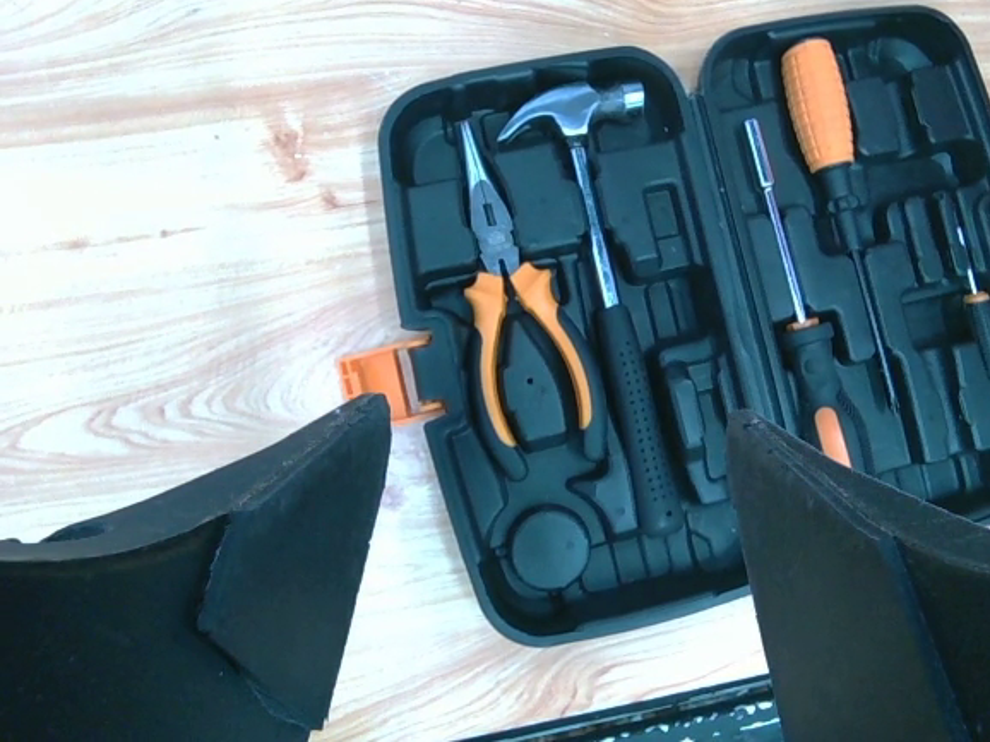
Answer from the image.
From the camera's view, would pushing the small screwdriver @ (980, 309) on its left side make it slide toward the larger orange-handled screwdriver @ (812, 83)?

No

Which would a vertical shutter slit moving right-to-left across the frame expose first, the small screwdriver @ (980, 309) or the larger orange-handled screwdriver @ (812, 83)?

The small screwdriver

